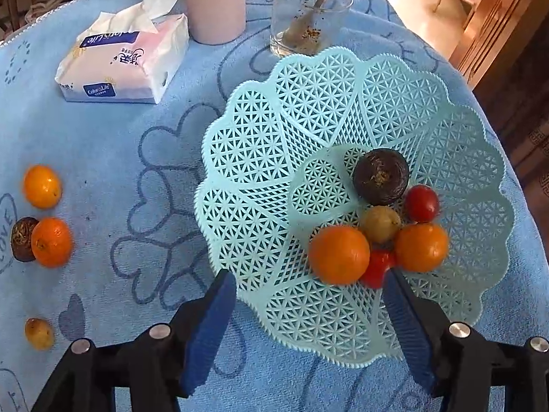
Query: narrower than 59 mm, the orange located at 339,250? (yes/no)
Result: yes
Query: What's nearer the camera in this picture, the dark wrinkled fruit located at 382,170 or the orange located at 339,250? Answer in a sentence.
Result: Of the dark wrinkled fruit located at 382,170 and the orange located at 339,250, the shallower in depth is the orange.
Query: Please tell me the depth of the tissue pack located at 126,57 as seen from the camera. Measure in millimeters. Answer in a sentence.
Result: From the lens, the tissue pack located at 126,57 is about 196 mm away.
